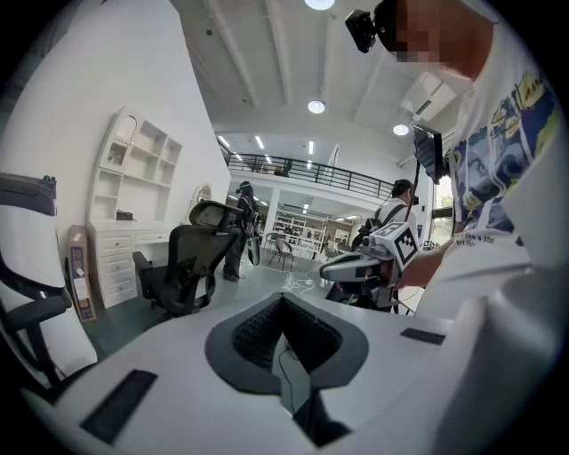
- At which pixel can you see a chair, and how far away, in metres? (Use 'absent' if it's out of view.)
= column 182, row 263, 0.66 meters
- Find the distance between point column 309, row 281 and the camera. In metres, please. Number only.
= 2.71
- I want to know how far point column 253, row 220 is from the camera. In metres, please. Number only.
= 2.06
